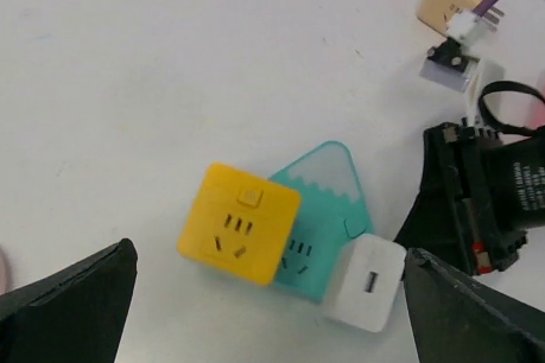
**Question:** Cropping slivers off the image's lower edge, which object is lost sooner, the yellow cube near column 240, row 218 or the white charger block near column 367, row 274?
**Answer:** The white charger block

**Question:** Suppose the image is cut down the middle and the two halves trade places. Would the white charger block near column 367, row 274 then sit in the left-hand half?
**Answer:** Yes

**Question:** In a horizontally flipped copy of this photo, which side of the white charger block near column 367, row 274 would the yellow cube near column 240, row 218 be on: right or left?
**Answer:** Right

